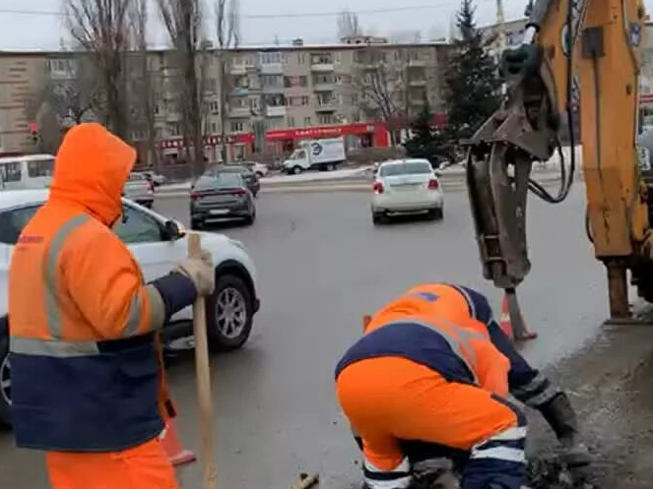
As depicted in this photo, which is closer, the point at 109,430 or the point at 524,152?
the point at 109,430

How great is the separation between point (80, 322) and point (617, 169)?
6.42 meters

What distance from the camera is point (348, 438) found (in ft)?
22.7

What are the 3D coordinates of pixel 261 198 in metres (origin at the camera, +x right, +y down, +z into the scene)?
(-2.60, -1.85, 44.49)

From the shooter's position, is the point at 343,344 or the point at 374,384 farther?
the point at 343,344

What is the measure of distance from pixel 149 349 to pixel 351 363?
3.10ft

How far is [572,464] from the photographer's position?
568 centimetres

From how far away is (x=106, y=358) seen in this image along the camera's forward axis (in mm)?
3795

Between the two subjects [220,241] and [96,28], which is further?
[96,28]

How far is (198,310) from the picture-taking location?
426 cm

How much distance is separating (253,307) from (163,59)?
162ft

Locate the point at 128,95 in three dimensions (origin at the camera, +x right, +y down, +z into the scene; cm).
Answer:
(-895, -672, 5035)

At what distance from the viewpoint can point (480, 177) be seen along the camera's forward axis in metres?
8.06

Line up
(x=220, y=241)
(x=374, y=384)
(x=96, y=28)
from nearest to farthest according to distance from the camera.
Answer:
1. (x=374, y=384)
2. (x=220, y=241)
3. (x=96, y=28)

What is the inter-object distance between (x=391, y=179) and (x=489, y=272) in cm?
1724

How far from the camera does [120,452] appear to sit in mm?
3737

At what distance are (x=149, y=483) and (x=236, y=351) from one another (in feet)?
21.3

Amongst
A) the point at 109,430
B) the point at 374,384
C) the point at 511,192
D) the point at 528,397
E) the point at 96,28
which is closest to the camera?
the point at 109,430

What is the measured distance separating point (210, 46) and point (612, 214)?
48308 millimetres

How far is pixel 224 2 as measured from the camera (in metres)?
61.1

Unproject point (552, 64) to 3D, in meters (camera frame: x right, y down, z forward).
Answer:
(1.73, -1.38, 8.52)

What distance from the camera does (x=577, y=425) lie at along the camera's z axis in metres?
6.16

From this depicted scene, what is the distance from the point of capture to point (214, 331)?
32.8 feet
